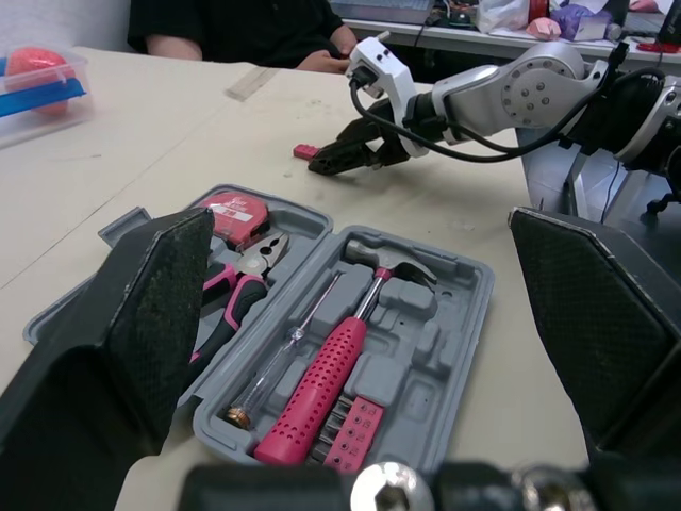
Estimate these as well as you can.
Measured in 3D, the distance from point column 269, row 414 to point column 405, row 415 is seven centimetres.
Measured from the camera, point column 405, row 415 is twenty-two centimetres away.
The range from the camera to point column 260, row 434 is twenty-one centimetres.
Of the two, point column 270, row 278 and point column 225, row 82, the one nearest the camera is point column 270, row 278.
In camera coordinates, point column 57, row 275 has a depth of thirty-two centimetres.
